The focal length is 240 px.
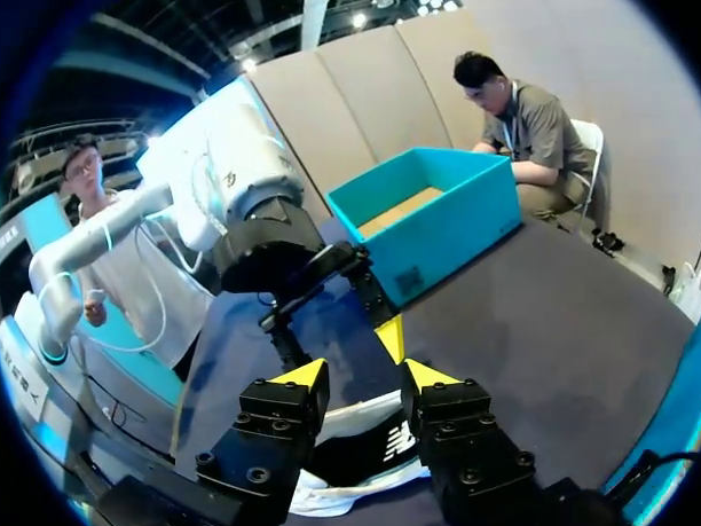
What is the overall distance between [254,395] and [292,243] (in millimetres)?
122

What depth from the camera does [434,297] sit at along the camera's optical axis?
37.3cm

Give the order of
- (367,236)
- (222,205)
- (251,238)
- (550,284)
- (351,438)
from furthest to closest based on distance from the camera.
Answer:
(367,236), (550,284), (222,205), (351,438), (251,238)

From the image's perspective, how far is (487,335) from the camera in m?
0.273

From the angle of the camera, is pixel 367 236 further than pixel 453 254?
Yes

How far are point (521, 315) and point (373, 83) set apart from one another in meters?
2.232

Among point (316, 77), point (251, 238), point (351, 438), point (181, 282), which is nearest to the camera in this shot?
point (251, 238)

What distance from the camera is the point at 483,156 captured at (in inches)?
14.76

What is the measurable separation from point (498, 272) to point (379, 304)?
265 millimetres

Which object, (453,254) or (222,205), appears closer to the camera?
(222,205)

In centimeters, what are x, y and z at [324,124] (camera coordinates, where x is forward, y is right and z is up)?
(176.2, -22.8, 115.0)

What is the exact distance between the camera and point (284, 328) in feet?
0.767

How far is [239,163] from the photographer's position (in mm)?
221

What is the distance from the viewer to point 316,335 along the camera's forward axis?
17.51 inches

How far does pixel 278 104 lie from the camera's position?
1525mm

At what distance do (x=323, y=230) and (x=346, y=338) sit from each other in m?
0.512

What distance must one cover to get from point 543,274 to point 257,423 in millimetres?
397

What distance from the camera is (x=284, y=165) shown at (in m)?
0.237

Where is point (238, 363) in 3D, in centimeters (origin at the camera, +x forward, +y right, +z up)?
(49.4, -26.9, -23.5)

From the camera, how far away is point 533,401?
17.5 cm

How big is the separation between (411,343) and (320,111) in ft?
6.476

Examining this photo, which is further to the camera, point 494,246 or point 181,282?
point 181,282

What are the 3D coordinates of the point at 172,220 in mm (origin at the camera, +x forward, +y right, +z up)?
(487, -456, 112)
